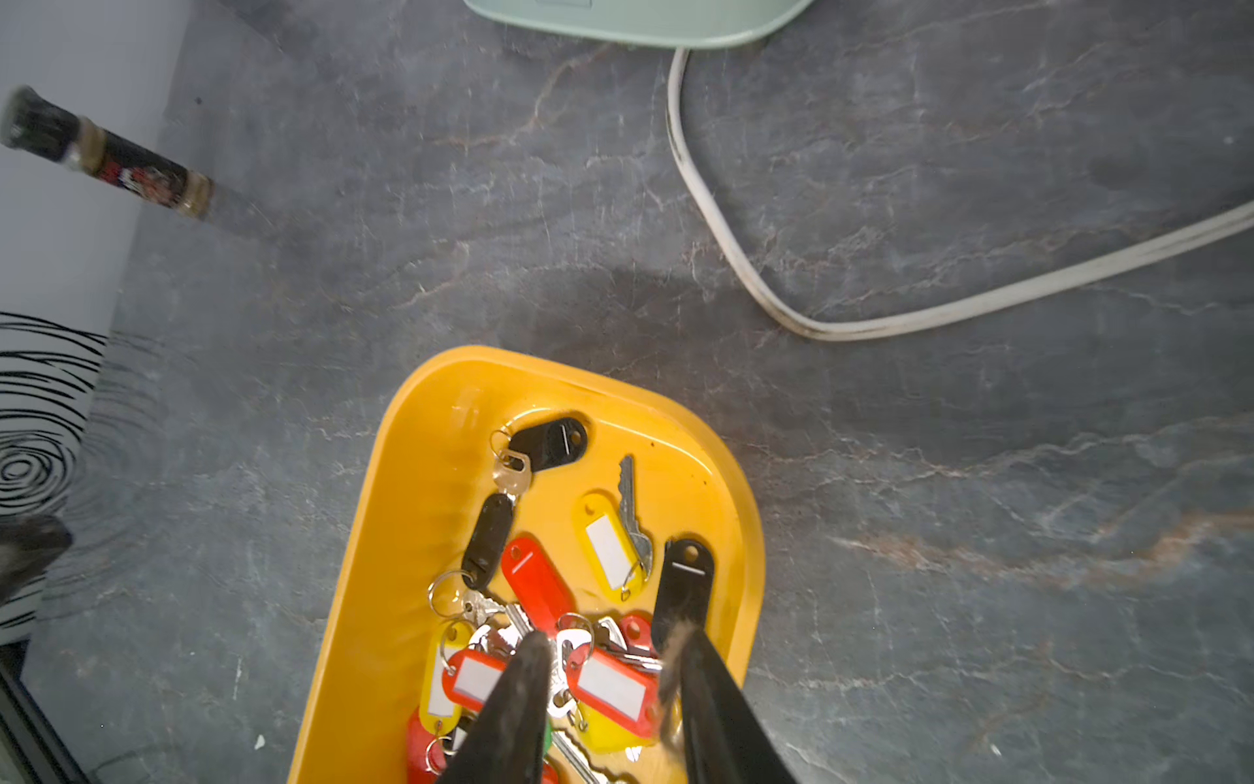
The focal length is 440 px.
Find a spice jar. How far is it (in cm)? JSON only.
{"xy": [128, 170], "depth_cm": 35.0}
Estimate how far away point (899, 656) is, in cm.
16.3
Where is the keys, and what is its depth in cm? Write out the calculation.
Location: (535, 585)
Edge pixels: (509, 543), (558, 618)
Apparent size = sqrt((558 - 509)^2 + (618 - 543)^2) = 90 px
Physical size ≈ 4.2 cm
Depth = focal length * physical size / apparent size = 440 * 4.2 / 90 = 20.5 cm
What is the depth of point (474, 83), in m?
0.28
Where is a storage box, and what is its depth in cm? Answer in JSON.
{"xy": [407, 490], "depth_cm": 20.5}
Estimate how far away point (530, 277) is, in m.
0.25
